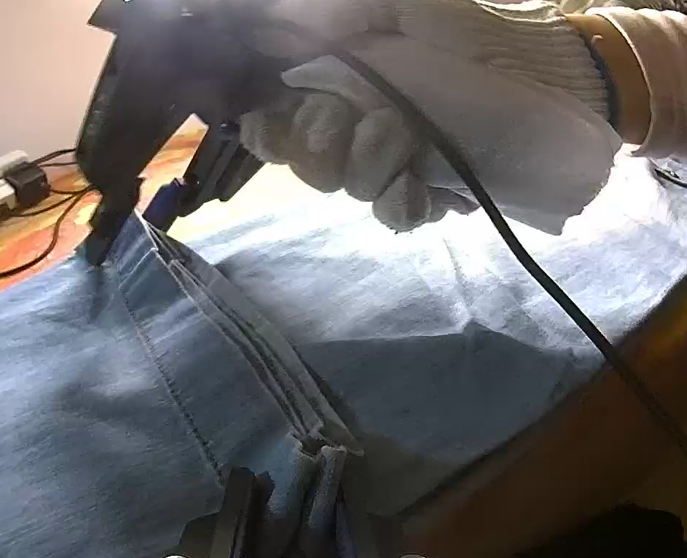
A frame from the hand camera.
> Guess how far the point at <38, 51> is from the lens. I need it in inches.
18.3
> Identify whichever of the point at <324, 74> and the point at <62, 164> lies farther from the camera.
point at <62, 164>
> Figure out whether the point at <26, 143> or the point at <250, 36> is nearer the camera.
point at <250, 36>
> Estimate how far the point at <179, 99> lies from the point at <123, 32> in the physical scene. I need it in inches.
1.6
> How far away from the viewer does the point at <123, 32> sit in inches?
5.3
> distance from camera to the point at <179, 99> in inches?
5.5
